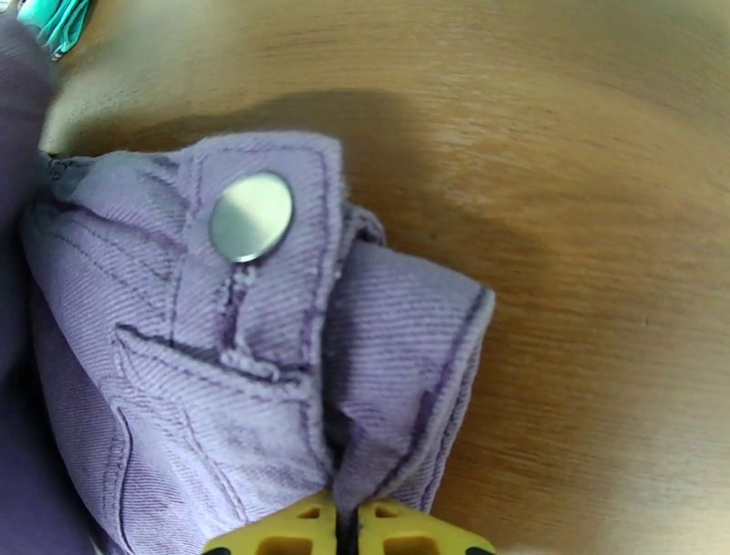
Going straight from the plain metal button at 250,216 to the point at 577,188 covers 7.3 cm.
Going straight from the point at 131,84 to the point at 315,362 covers 14.3 cm.
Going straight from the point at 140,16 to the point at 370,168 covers 15.5 cm.
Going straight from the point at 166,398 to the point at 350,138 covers 8.4 cm.
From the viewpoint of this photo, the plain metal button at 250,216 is 8.5 cm away.
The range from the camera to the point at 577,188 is 6.9 cm.
